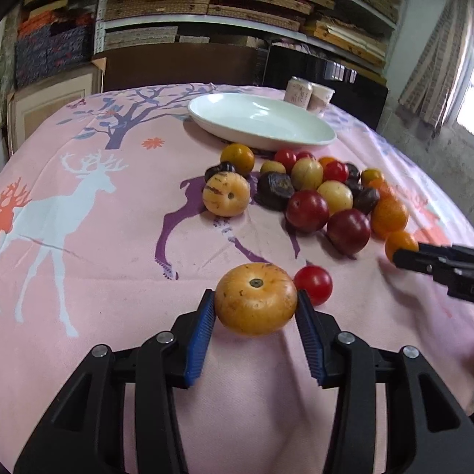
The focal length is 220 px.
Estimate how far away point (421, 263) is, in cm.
15.2
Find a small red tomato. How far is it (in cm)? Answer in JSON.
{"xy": [314, 284], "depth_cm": 14.5}
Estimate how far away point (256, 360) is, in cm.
12.4
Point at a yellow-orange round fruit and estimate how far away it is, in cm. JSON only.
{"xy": [255, 298], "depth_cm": 10.4}
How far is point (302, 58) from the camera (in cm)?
92.3
